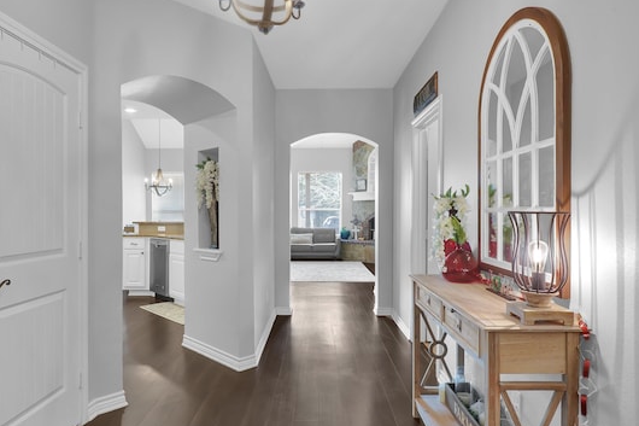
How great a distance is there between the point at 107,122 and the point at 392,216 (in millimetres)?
3422

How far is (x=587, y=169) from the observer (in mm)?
1531

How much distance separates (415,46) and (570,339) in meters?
3.20

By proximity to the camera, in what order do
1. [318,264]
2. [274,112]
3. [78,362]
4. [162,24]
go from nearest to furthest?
[78,362] < [162,24] < [274,112] < [318,264]

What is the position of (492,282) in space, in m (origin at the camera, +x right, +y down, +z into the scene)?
(0.91, 0.37, 2.19)

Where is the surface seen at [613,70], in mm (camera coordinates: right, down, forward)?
(966, -467, 1393)

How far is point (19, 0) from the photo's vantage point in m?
2.02

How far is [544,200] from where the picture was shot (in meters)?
1.79

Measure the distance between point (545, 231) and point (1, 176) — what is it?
95.7 inches

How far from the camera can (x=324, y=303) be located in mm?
5815

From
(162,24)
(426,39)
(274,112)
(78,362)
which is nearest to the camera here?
(78,362)

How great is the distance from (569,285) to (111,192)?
2.59 m

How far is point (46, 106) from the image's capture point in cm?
221

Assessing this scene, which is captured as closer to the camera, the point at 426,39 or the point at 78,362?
the point at 78,362

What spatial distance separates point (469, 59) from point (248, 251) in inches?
85.3

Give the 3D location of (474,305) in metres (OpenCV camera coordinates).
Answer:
(0.66, 0.39, 1.76)

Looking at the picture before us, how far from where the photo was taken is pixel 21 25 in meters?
2.02

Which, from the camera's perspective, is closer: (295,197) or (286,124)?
(286,124)

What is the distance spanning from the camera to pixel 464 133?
9.21ft

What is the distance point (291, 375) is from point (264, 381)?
226 mm

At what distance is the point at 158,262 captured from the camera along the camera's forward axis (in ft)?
19.1

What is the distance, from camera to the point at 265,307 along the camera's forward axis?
168 inches

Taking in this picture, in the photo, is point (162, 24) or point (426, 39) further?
point (426, 39)
